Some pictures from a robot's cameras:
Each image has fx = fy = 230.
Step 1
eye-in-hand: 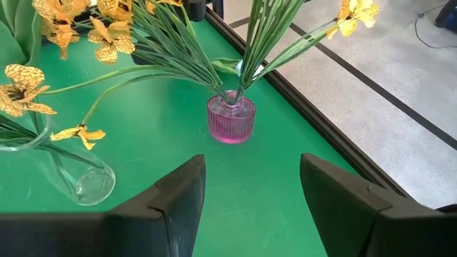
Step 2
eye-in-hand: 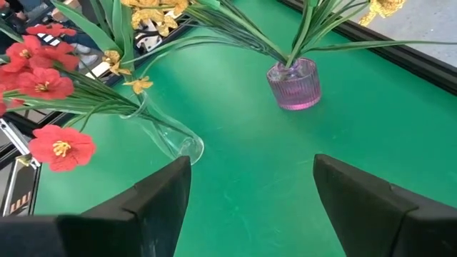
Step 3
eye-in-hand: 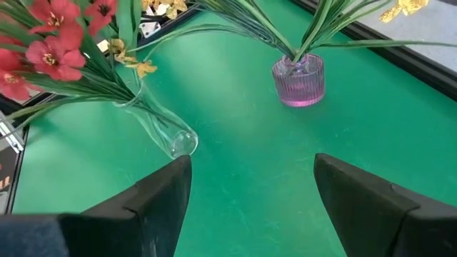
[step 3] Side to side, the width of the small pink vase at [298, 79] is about 7 cm.
